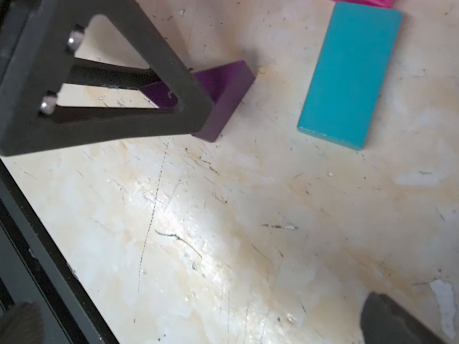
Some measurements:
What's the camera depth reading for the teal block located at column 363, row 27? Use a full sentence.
The range from the camera to the teal block located at column 363, row 27 is 155 millimetres.

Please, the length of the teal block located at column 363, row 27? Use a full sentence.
At its longest, the teal block located at column 363, row 27 measures roughly 61 millimetres.

